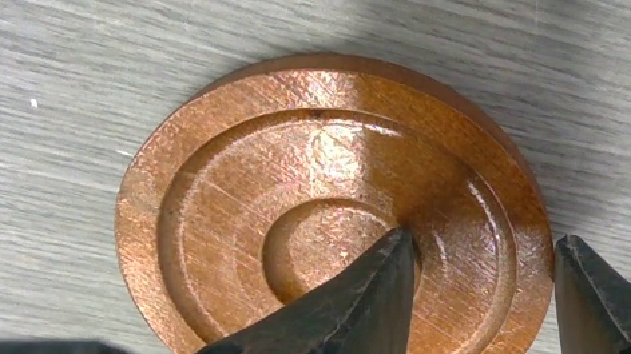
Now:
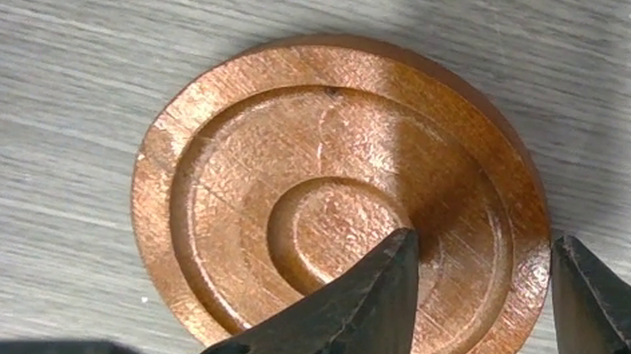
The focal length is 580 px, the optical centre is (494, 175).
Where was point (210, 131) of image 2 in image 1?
moved
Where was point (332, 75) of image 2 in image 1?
moved
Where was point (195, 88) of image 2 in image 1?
moved
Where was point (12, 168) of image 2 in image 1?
out of view
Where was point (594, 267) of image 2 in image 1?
on the gripper
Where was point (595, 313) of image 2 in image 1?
on the gripper
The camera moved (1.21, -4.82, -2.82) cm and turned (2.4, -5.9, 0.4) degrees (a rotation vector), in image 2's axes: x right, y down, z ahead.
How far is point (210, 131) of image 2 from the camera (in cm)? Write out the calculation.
In image 1: it moved, so can't triangulate
Depth ≈ 13.9 cm
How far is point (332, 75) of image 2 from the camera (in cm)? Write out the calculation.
In image 1: it moved, so can't triangulate
Depth ≈ 13.1 cm
